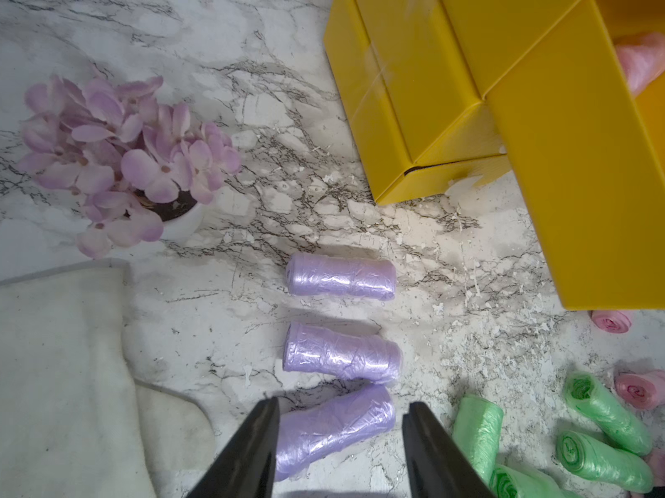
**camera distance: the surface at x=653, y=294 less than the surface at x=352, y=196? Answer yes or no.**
Yes.

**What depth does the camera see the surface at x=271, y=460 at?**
9.1 cm.

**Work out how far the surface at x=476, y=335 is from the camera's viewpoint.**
30.7 cm.

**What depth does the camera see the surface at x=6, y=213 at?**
21.0 cm.

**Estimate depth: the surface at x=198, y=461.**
20.4 cm.

